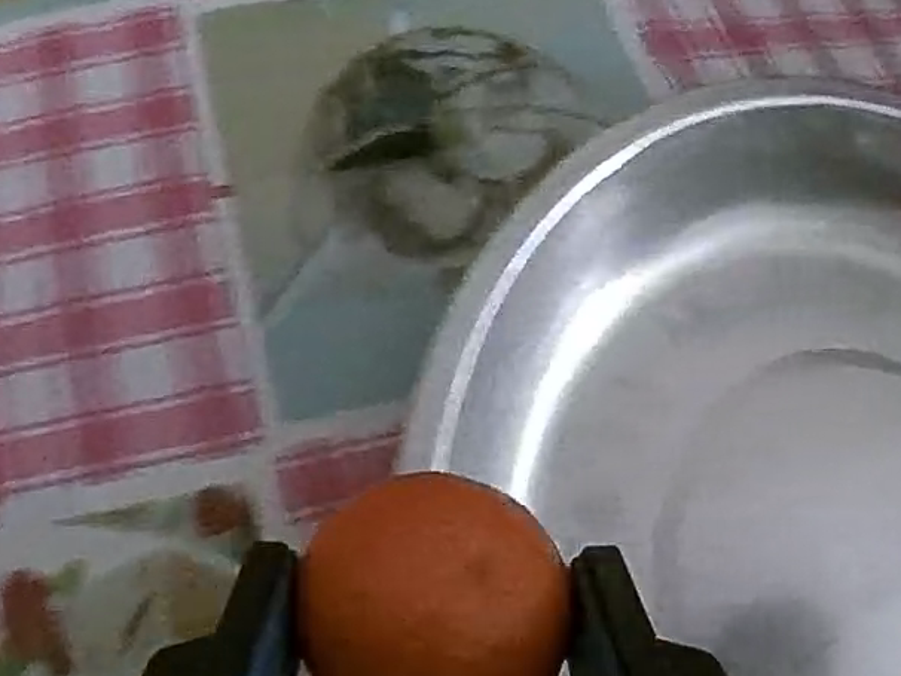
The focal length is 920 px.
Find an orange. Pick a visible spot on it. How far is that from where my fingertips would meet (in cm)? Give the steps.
Where the fingertips would meet: at (421, 564), depth ≈ 13.1 cm
Orange: at (436, 598), depth ≈ 10.6 cm
Forward = object depth − fingertip depth = 10.6 − 13.1 = -2.5 cm
Right of the fingertips ≈ 0.2 cm
Down from the fingertips ≈ -0.2 cm
Straight-line distance = √(forward² + right² + down²) = √((-2.5)² + 0.2² + (-0.2)²) = 2.5 cm
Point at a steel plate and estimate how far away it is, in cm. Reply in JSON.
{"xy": [799, 349], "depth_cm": 21.7}
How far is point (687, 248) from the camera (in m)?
0.215
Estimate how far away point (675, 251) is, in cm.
21.4
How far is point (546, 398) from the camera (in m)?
0.196
